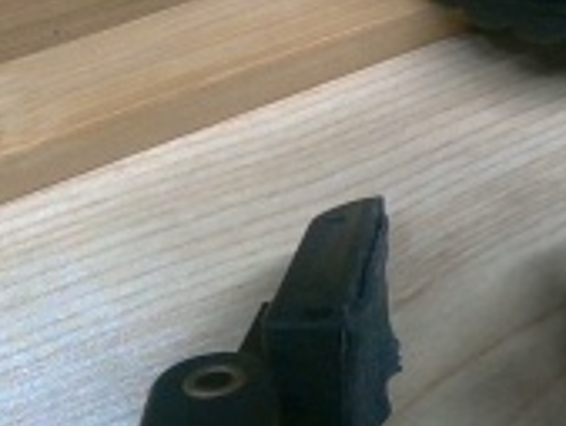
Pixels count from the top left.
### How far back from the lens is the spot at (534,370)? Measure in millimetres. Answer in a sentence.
From where the picture was taken, the spot at (534,370) is about 101mm away.

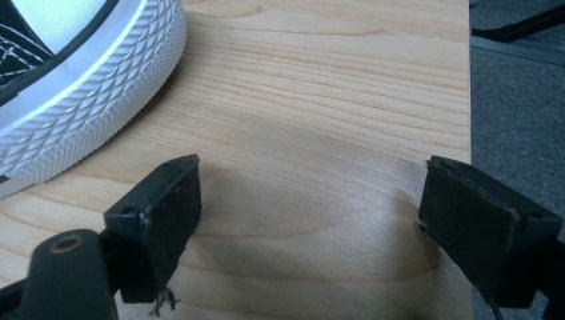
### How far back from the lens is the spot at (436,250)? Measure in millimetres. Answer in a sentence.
From where the picture was taken, the spot at (436,250) is about 98mm away.

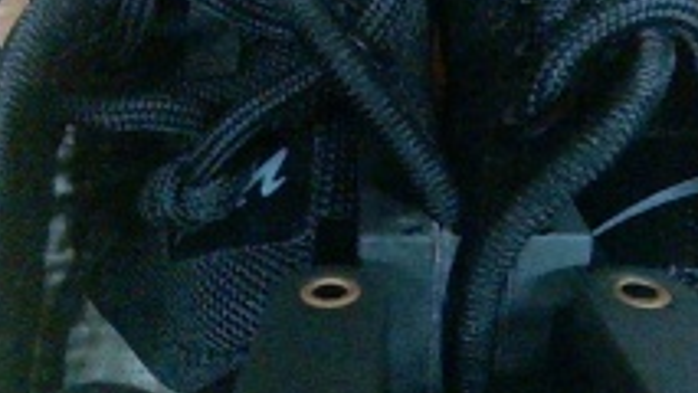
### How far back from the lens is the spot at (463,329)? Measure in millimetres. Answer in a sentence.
From where the picture was taken, the spot at (463,329) is about 81mm away.

